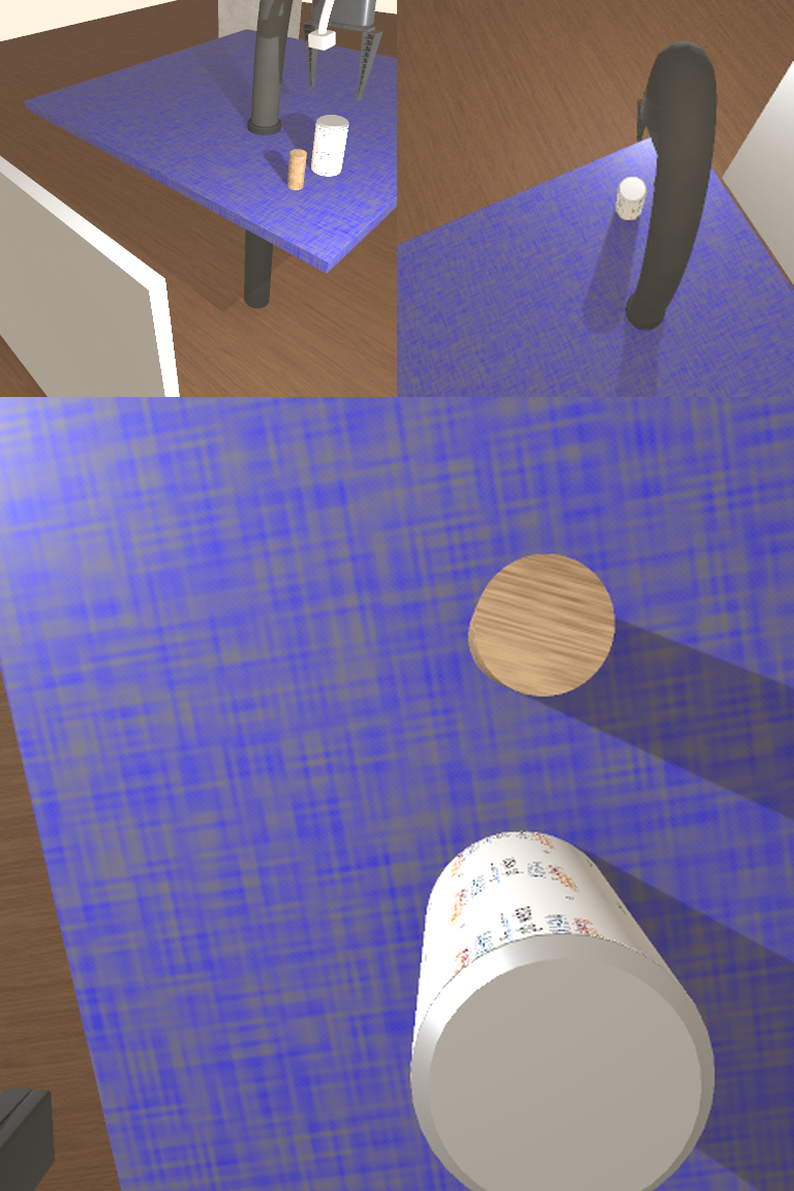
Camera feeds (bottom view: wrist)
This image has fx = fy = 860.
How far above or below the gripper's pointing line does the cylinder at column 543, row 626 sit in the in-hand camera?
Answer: Up by 6.5 centimetres.
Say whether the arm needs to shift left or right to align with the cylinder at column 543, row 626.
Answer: Right.
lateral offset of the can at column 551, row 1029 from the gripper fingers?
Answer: Right by 2.1 centimetres.
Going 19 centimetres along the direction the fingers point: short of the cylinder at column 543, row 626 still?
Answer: No.
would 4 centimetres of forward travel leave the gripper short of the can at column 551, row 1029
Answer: Yes.
